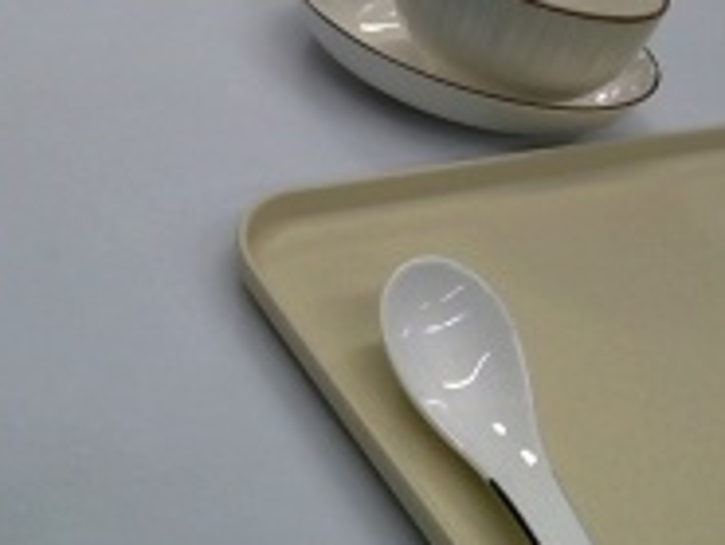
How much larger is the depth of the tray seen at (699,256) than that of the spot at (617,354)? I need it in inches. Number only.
2.4

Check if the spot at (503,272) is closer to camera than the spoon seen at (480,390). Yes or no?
No.

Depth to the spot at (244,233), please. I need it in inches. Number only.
10.1

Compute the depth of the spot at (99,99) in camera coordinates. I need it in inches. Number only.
12.8

